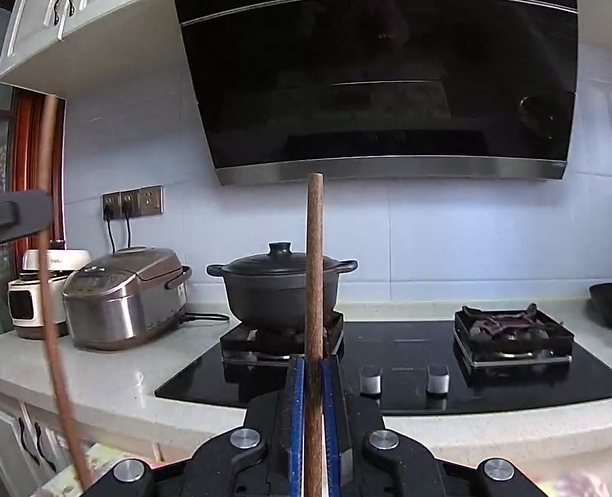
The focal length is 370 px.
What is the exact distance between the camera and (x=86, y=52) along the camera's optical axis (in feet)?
2.782

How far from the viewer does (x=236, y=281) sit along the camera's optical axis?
2.208 feet

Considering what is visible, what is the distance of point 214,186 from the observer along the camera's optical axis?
105.1cm

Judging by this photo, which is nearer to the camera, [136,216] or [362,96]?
[362,96]

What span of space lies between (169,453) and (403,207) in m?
0.787

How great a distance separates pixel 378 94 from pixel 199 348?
2.245 ft

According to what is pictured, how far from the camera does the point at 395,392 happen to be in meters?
0.528

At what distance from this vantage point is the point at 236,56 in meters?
0.746

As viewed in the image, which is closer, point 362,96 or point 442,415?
point 442,415

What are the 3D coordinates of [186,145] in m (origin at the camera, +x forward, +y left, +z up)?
(1.059, 0.363, 0.320)

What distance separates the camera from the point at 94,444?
0.515 metres

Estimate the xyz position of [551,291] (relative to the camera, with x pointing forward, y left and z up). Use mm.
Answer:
(875, -696, -110)

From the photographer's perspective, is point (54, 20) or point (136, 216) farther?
point (136, 216)

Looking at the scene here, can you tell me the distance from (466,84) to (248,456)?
0.836 m

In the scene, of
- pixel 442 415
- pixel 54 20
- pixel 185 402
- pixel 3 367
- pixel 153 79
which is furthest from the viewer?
pixel 153 79

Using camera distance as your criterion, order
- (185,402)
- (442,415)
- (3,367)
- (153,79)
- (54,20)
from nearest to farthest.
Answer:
(442,415), (185,402), (3,367), (54,20), (153,79)

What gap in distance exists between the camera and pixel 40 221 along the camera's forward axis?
13.1 cm

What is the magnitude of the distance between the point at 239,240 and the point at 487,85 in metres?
0.769

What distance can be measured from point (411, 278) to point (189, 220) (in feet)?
2.182

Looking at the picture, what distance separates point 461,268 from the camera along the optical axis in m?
0.929

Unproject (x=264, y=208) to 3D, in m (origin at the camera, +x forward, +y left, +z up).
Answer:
(1.027, 0.117, 0.113)

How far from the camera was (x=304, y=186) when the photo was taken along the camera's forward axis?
99.8cm

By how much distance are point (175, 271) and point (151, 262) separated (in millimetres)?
97
